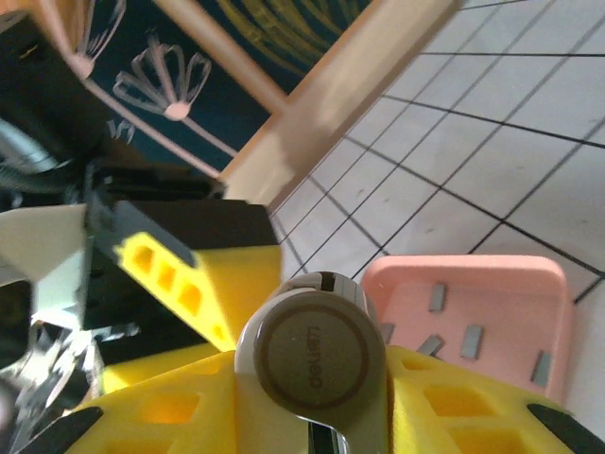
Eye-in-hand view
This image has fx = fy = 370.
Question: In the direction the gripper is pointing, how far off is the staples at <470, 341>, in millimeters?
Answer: 165 mm.

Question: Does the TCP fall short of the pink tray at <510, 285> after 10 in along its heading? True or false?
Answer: False.

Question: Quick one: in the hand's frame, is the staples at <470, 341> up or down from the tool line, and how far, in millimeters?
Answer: Down 145 mm.

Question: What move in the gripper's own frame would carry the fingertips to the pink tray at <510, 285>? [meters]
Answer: Right 0.17 m, then down 0.10 m, then forward 0.19 m.

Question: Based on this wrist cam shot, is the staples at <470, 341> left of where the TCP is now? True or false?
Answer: False.

